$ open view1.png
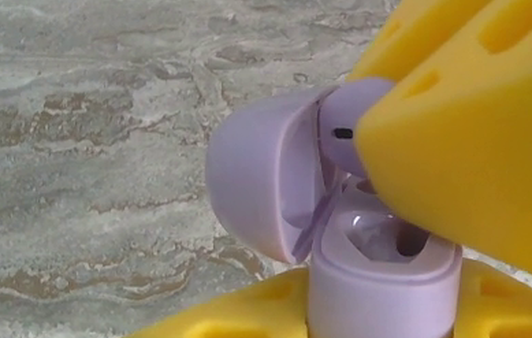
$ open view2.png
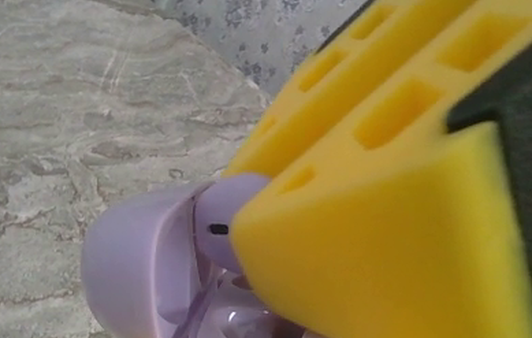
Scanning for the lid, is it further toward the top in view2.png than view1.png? no
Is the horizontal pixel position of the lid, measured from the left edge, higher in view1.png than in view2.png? yes
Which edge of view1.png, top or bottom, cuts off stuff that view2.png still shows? top
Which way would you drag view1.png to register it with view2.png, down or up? down
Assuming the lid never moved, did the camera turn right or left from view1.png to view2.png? right
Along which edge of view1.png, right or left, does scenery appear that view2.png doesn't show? left
